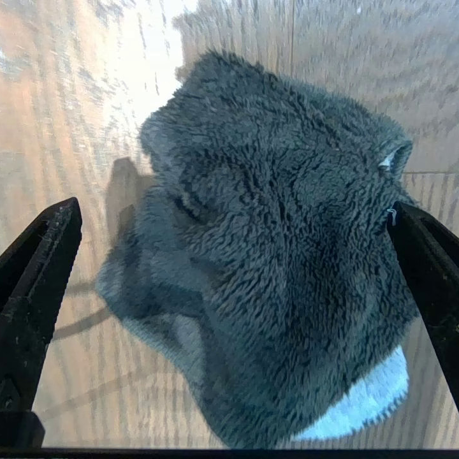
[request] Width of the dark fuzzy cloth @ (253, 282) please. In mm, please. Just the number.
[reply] 112
